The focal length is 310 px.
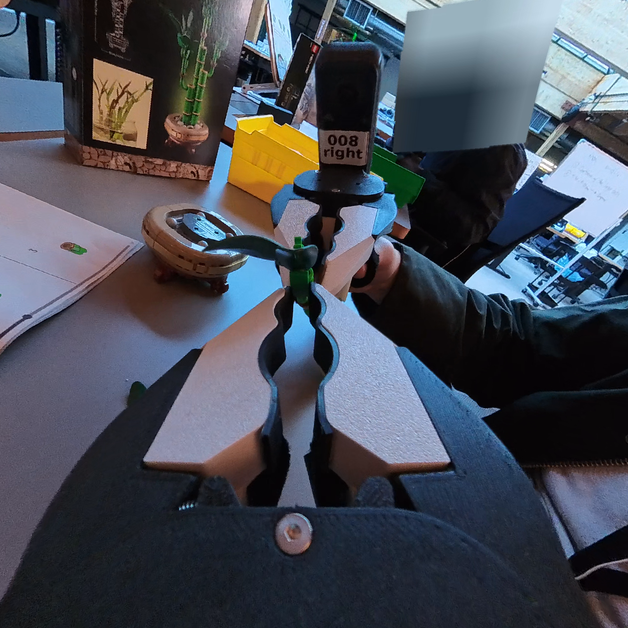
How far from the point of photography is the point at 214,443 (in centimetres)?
6.7

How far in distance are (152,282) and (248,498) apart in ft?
0.70

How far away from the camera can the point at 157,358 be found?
0.787 ft

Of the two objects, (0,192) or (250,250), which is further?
(0,192)

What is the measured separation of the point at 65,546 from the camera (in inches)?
1.99

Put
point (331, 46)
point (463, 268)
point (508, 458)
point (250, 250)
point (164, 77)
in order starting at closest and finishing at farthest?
point (508, 458)
point (250, 250)
point (331, 46)
point (164, 77)
point (463, 268)

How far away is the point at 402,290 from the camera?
328 millimetres

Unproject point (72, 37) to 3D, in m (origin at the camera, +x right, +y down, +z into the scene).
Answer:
(-0.261, -0.297, 0.326)

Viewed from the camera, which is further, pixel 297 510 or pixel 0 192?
pixel 0 192

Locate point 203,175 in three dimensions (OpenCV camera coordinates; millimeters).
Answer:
(-185, -231, 512)

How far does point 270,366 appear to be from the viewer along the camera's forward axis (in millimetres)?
100

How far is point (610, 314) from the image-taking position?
1.122ft

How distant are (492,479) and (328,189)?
0.22 meters

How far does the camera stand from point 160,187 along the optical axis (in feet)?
1.45

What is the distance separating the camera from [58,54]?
75.12 inches

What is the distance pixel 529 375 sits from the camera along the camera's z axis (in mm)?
360

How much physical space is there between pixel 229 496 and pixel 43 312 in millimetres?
236

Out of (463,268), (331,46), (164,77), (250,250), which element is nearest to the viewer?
(250,250)

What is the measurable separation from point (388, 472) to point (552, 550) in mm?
27

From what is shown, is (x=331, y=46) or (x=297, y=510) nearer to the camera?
(x=297, y=510)

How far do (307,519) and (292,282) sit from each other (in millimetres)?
90

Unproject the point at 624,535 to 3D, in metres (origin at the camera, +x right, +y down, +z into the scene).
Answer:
(0.226, 0.162, 0.238)

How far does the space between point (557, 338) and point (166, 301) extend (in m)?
0.43
